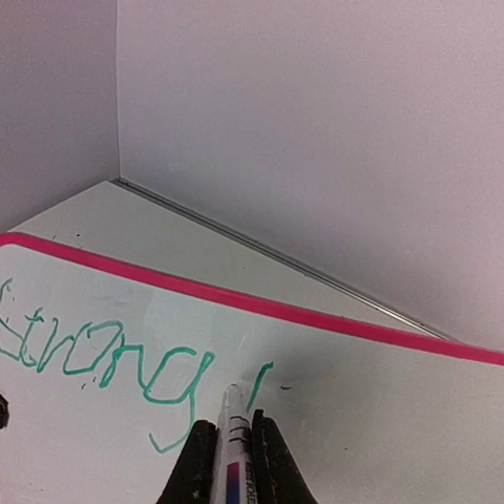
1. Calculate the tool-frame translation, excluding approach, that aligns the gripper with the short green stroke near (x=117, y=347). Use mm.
left: 57mm / down: 26mm
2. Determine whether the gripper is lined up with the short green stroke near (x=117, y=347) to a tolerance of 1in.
no
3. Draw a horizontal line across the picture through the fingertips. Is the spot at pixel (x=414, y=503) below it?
yes
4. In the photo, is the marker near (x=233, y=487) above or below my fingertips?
below
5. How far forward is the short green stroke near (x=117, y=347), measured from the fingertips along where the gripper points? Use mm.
65mm
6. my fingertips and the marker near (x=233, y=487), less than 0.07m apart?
yes
